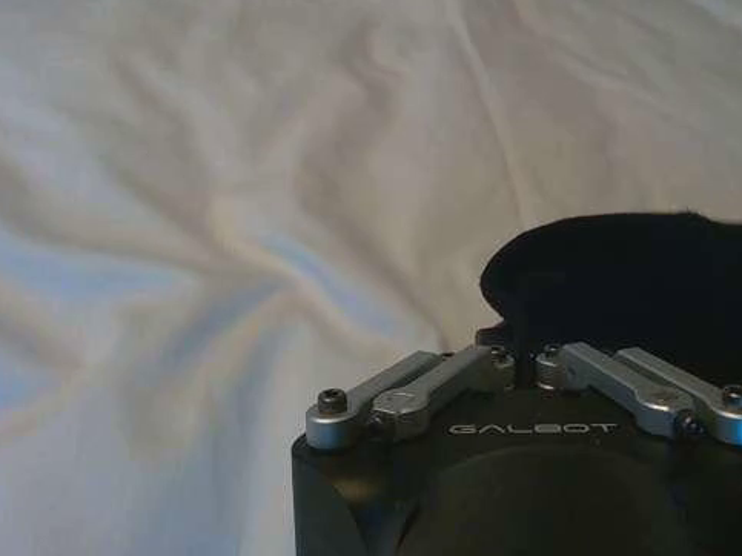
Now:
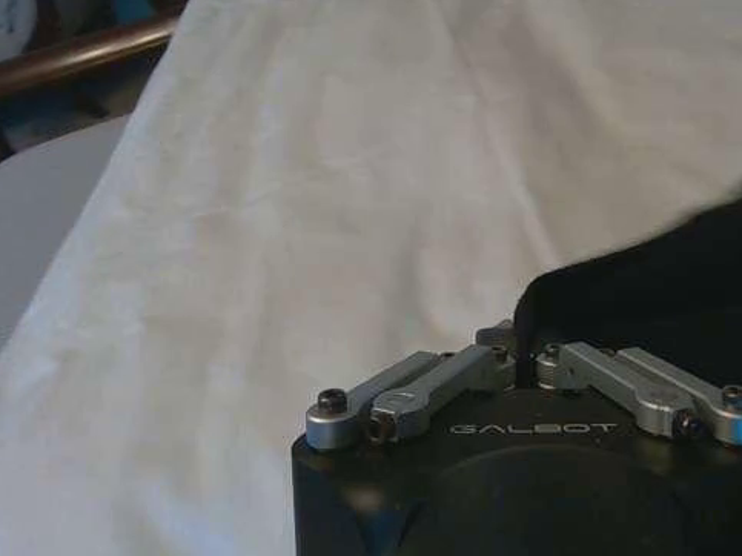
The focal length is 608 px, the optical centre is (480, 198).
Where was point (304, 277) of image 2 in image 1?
[273, 14]
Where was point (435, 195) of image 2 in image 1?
[389, 11]
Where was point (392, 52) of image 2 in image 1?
out of view
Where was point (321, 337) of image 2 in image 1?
[285, 44]
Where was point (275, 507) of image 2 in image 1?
[238, 104]
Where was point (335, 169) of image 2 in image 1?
out of view
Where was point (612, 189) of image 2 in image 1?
[521, 50]
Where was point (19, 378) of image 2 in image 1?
out of view
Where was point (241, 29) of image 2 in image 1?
out of view
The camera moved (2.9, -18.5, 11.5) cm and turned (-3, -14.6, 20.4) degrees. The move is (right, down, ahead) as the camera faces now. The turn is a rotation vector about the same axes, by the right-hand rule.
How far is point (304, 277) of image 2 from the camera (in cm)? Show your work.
In image 1: (273, 14)
Lens distortion: small
Without the rotation = (273, 14) rotated by (3, 14.6, -20.4) degrees = (378, 46)
Shift in y = 46 - 277 = -231 px
Pixels from centre = 46 - 198 = -152 px
Depth = (focal length * move down - pixels from centre * move ahead) / shift = (608 * (-18.5) - (-152) * 11.5) / (-231) = (-11248 - (-1748)) / (-231) = -9500 / (-231) = 41.1 cm
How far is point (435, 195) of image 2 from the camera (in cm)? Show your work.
In image 1: (389, 11)
Lens distortion: small
Without the rotation = (389, 11) rotated by (3, 14.6, -20.4) degrees = (476, -4)
Shift in y = -4 - 195 = -199 px
Pixels from centre = -4 - 198 = -202 px
Depth = (focal length * move down - pixels from centre * move ahead) / shift = (608 * (-18.5) - (-202) * 11.5) / (-199) = (-11248 - (-2323)) / (-199) = -8925 / (-199) = 44.8 cm
